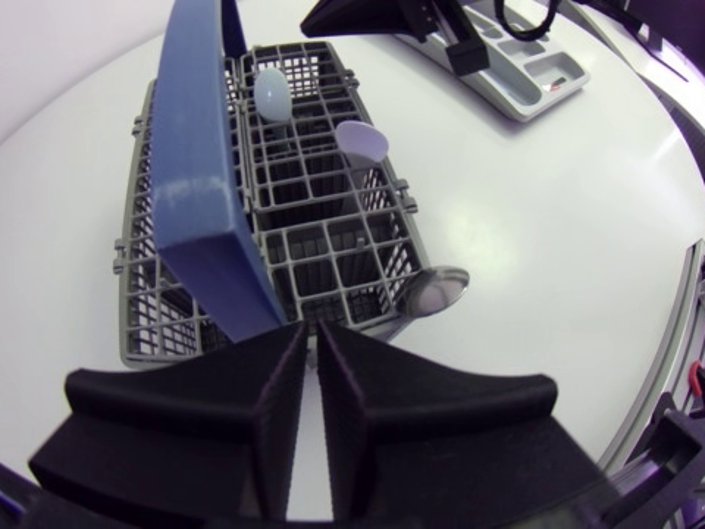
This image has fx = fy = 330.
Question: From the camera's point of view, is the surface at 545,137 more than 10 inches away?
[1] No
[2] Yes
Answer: 2

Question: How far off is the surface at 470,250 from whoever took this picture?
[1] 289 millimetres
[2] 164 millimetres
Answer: 1

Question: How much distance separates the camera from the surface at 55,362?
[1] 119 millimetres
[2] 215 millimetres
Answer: 2

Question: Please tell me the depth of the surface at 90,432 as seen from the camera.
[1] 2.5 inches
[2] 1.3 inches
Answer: 2

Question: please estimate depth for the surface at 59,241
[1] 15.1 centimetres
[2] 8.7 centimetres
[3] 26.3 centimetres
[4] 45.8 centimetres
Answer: 3

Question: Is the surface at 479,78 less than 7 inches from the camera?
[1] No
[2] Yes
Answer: 1

